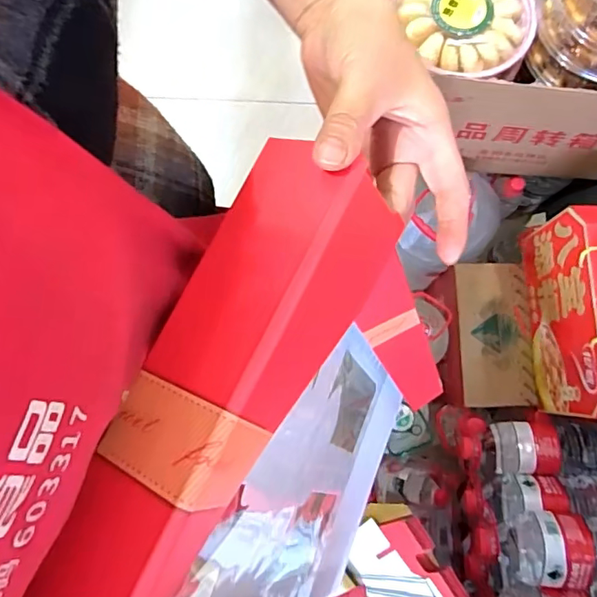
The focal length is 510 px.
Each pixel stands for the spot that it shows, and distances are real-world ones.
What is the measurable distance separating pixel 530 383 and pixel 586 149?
1.506 ft

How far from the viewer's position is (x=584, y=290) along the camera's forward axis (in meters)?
0.814

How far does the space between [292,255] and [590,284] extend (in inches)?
29.13

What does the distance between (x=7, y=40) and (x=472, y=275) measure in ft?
3.267

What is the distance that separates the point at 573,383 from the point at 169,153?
2.629 feet

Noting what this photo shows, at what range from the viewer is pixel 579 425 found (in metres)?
0.976

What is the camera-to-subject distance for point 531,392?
100.3 centimetres

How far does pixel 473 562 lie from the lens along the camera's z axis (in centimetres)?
92.1

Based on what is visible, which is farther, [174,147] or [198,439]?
[174,147]

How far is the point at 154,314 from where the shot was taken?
23.5 cm

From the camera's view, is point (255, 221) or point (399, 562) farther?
point (399, 562)

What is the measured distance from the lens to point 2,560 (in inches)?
5.91

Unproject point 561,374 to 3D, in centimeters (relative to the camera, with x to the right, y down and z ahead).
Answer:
(46.7, 13.2, 89.4)

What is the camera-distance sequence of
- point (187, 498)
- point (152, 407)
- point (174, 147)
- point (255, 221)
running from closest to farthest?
1. point (187, 498)
2. point (152, 407)
3. point (255, 221)
4. point (174, 147)

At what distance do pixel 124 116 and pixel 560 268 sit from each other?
810 millimetres

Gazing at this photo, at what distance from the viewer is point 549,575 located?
0.799m

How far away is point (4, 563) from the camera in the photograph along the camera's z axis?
0.496 ft

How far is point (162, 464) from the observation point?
203 mm

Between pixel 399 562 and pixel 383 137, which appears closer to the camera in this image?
pixel 383 137

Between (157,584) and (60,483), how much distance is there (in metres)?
0.101

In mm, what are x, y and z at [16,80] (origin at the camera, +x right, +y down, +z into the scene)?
(-85, -66, 156)

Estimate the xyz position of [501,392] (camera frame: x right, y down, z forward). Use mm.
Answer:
(401, 183, 1002)

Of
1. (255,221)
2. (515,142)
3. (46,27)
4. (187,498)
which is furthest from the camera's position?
(515,142)
